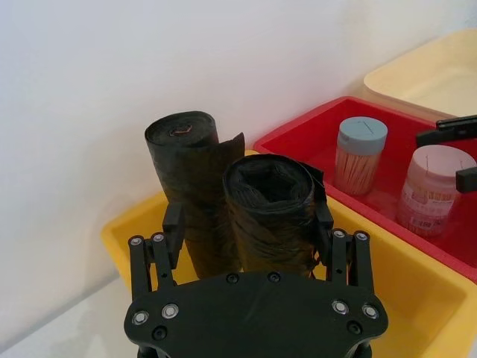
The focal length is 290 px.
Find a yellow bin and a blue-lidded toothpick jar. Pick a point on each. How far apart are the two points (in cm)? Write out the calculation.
Yellow bin: at (122, 227), depth ≈ 26.0 cm
Blue-lidded toothpick jar: at (360, 156), depth ≈ 31.2 cm
Offset in the image plane ≈ 24.3 cm
Depth offset = 31.2 - 26.0 = 5.2 cm
Total distance = √(offset in the image plane² + depth offset²) = √(24.3² + 5.2²) = 24.9 cm
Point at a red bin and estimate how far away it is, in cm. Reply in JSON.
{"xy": [298, 124], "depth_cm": 37.1}
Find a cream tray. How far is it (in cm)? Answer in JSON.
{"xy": [425, 67], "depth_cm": 54.3}
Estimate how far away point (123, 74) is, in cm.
22.8
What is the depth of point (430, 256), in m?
0.210
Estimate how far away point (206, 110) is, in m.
0.292
